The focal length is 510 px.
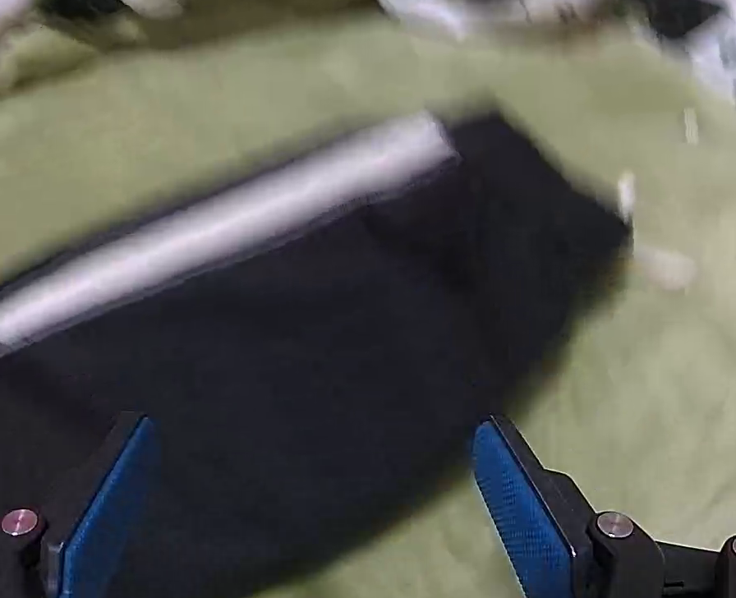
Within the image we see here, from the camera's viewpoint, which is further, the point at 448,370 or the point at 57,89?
the point at 57,89

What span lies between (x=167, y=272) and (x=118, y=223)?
0.225 feet

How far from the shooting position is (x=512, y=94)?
1.476 feet

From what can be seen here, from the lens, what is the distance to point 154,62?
612 millimetres

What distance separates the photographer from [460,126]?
318 mm

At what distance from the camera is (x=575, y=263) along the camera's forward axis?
242 mm

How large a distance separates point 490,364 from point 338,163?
6.68 inches

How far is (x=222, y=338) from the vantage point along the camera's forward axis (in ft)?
0.885

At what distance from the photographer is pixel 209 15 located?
605 mm

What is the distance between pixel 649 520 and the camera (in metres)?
0.203

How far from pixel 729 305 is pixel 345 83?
0.410 metres

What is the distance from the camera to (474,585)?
0.196 m

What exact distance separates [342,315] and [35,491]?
0.197 metres

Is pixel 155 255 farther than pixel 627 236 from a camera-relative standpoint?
Yes

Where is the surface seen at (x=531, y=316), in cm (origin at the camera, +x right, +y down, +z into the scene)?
(8.0, 0.9, 23.8)

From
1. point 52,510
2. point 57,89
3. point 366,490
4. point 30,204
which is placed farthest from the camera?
point 57,89

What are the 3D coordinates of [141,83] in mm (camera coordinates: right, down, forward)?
(-287, -280, 566)

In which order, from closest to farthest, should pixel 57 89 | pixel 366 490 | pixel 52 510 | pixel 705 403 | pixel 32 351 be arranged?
pixel 52 510 → pixel 366 490 → pixel 705 403 → pixel 32 351 → pixel 57 89

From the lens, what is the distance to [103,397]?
0.254 metres

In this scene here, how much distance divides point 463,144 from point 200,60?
1.484 ft

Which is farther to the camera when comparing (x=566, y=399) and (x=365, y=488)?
(x=566, y=399)

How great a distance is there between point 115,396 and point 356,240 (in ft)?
0.549

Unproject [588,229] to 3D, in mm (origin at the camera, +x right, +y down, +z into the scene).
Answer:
(118, -36, 251)
